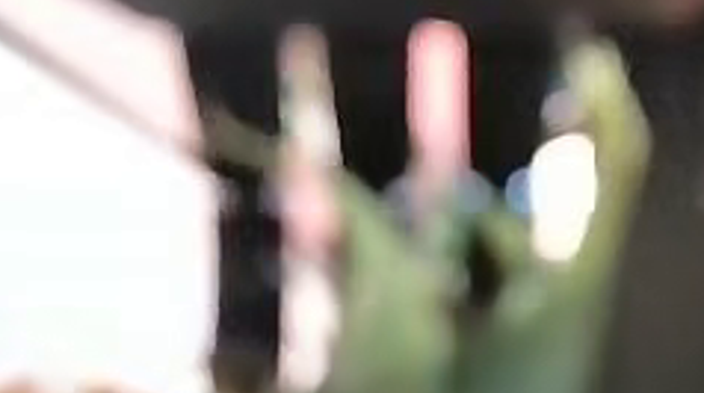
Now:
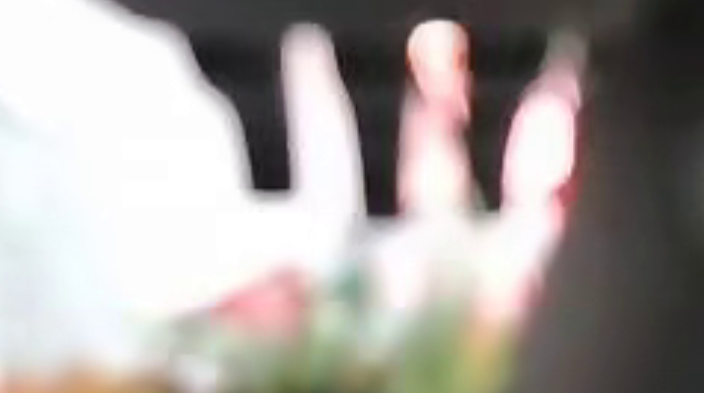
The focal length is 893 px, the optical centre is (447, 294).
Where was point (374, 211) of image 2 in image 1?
moved
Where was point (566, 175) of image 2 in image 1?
moved
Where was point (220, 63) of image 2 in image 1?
on the gripper
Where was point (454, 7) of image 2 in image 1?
on the gripper
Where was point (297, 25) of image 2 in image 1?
on the gripper
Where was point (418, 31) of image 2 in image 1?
on the gripper
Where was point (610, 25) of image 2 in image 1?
on the gripper
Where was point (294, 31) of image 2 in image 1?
on the gripper
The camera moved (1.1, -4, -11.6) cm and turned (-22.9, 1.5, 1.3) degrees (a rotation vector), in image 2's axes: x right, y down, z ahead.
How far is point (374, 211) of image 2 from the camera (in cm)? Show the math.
Same point in image 1: it moved, so can't triangulate
Estimated depth ≈ 15.3 cm
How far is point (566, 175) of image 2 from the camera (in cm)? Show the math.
Same point in image 1: it moved, so can't triangulate
Estimated depth ≈ 6.7 cm
